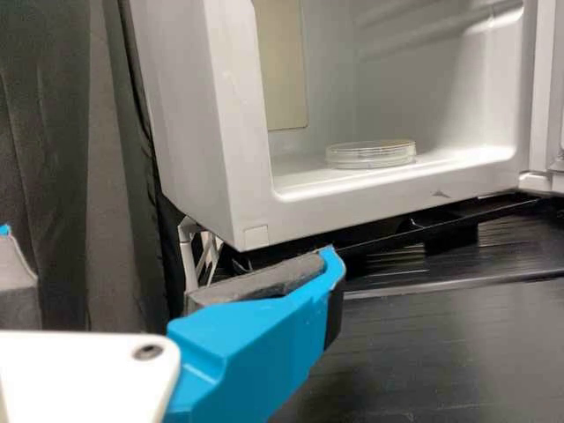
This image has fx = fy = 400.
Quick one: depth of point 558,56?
36.8 cm
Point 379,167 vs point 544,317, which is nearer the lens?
point 544,317
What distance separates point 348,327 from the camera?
26.1 cm
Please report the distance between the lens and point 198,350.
8.1 cm
